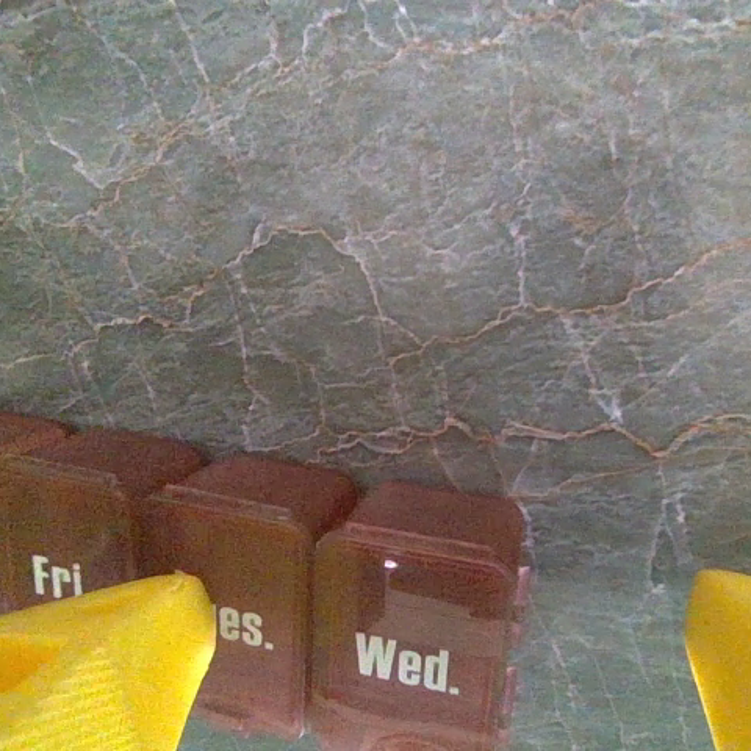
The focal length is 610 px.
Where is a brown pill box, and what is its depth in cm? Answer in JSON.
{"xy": [241, 524], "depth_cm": 8.8}
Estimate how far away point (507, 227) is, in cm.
9.2
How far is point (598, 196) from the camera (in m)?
0.088
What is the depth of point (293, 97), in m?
0.094
